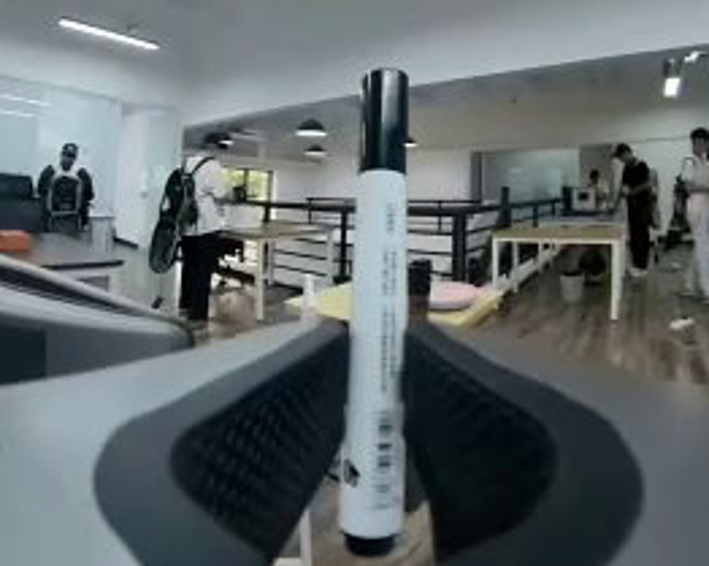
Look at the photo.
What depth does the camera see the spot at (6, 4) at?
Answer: The depth is 357 centimeters.
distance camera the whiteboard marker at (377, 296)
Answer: Approximately 13 centimeters.
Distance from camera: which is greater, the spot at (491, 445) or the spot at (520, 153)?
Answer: The spot at (520, 153) is farther.
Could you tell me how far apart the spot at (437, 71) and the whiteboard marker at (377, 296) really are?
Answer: The distance is about 339 centimeters.
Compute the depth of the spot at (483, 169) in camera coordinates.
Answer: Approximately 498 centimeters.
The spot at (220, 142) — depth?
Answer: Depth: 482 centimeters.
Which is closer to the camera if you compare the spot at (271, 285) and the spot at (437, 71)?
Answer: I'd say the spot at (437, 71).
